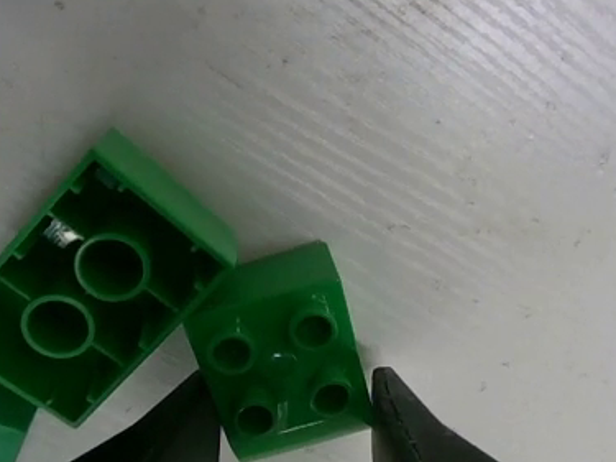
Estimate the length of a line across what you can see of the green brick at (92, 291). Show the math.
Physical size ~ 3.2 cm
Edges: (21, 230), (157, 346)
Apparent size = sqrt((157 - 21)**2 + (346 - 230)**2) = 179 px
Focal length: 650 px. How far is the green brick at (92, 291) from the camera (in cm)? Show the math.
Depth = focal length * physical size / apparent size = 650 * 3.2 / 179 = 11.6 cm
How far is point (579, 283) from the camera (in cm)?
15.4
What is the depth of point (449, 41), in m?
0.127
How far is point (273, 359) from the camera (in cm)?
13.0
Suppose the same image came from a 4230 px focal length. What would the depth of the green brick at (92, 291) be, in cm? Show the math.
Depth = focal length * physical size / apparent size = 4230 * 3.2 / 179 = 75.6 cm
